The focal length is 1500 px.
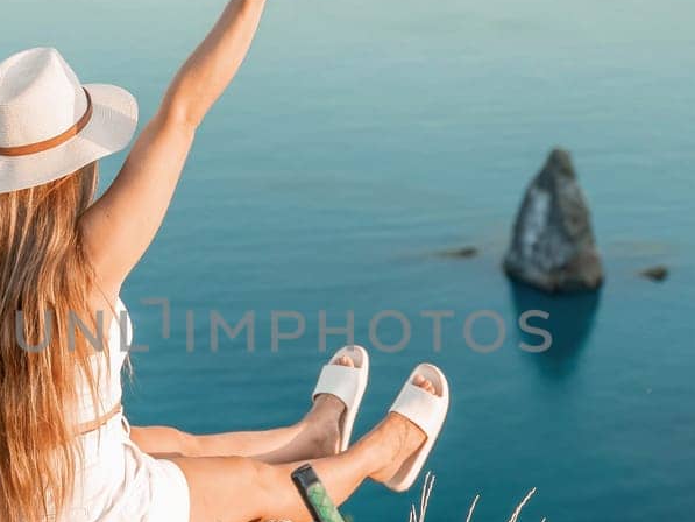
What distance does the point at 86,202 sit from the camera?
4.04m

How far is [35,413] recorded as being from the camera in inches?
161

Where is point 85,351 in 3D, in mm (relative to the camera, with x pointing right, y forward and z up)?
(-717, 4066, -247)

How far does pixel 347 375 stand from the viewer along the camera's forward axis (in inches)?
214

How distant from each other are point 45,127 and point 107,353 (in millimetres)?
664

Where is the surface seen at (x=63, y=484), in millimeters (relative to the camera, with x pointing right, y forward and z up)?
(-804, 4183, -630)

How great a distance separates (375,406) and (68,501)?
214 feet

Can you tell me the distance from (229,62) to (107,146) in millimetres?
388

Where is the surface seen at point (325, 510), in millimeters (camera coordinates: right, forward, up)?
(-39, 2594, -435)

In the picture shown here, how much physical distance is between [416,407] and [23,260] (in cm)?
170

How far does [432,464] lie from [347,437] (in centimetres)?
7246

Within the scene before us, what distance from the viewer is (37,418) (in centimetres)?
409

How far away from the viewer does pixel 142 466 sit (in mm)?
4323

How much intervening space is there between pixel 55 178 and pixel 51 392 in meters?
0.60

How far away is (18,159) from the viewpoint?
3894 millimetres

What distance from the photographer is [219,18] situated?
405 centimetres

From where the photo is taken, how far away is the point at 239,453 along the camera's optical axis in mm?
5125

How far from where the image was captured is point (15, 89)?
12.7ft
